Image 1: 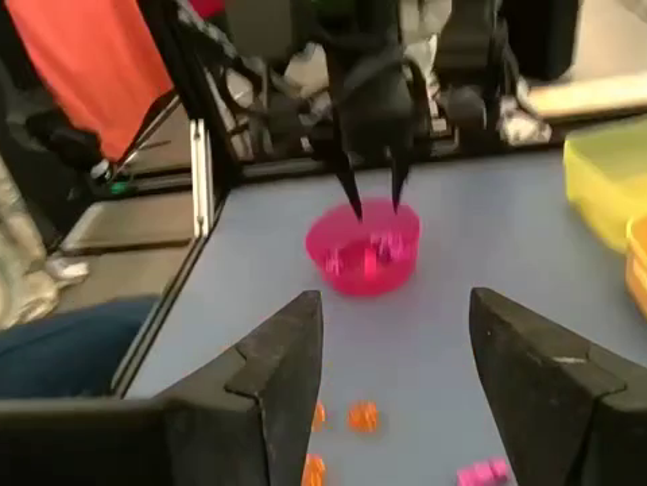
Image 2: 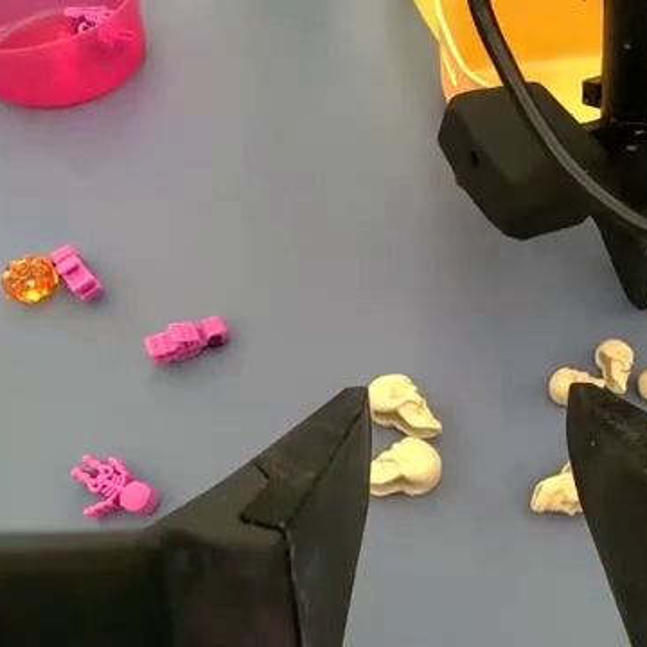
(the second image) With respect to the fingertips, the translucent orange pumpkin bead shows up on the left side of the frame.
